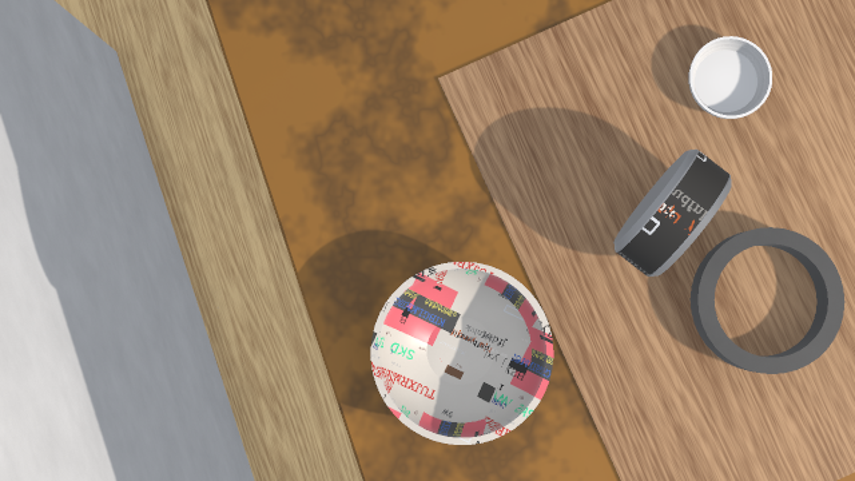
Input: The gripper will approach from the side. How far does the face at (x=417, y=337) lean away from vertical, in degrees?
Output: 59°
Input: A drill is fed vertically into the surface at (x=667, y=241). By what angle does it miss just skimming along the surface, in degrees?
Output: 58°
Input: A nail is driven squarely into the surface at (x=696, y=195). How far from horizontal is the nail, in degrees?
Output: 75°
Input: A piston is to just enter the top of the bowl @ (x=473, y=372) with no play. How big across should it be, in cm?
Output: 11.0 cm
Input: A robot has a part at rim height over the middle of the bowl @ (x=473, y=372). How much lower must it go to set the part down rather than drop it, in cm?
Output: 4.1 cm
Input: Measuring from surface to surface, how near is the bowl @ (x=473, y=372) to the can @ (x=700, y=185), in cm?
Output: 6.1 cm
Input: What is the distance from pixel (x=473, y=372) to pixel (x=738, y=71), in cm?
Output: 27.6 cm
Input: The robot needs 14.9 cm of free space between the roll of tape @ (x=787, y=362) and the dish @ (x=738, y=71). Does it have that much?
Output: nope
